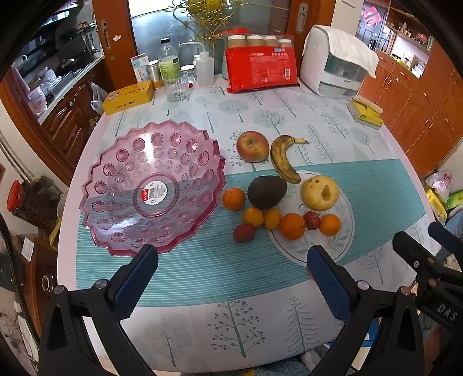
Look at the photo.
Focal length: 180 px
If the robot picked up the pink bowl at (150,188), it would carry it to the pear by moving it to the right in the frame.
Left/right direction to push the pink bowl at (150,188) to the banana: right.
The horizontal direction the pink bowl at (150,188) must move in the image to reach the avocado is right.
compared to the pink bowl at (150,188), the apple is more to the right in this shot.
